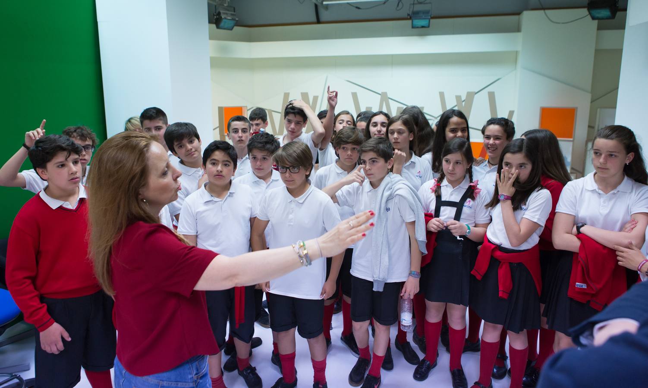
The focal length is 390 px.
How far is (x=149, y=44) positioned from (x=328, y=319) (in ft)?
11.5

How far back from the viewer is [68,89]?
165 inches

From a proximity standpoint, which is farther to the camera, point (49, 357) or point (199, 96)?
point (199, 96)

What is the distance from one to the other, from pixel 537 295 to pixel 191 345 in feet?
6.43

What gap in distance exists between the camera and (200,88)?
187 inches

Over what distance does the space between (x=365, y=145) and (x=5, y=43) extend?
345 cm

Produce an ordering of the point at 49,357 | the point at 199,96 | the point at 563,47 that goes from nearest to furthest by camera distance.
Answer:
the point at 49,357 < the point at 199,96 < the point at 563,47

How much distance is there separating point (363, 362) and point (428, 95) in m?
6.00

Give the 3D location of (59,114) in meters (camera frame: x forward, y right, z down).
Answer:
(4.04, -2.73, -0.82)

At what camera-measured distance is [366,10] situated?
310 inches

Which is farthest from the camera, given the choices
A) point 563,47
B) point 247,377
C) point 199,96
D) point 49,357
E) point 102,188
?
point 563,47

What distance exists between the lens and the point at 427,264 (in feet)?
8.39

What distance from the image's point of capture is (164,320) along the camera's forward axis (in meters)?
1.20

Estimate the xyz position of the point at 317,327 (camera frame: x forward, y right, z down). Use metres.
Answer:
(2.38, -0.04, 0.81)

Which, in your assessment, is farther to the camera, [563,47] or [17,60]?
[563,47]

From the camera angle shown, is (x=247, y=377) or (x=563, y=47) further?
(x=563, y=47)

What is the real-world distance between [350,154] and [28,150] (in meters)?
2.04

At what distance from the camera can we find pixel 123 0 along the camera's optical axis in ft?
14.0

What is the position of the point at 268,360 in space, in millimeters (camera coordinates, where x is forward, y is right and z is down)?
(2881, -408, 1226)

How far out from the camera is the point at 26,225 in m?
1.85

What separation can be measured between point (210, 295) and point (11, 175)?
161 cm

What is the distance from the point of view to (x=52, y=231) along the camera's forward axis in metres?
1.90

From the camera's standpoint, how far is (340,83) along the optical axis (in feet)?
25.8
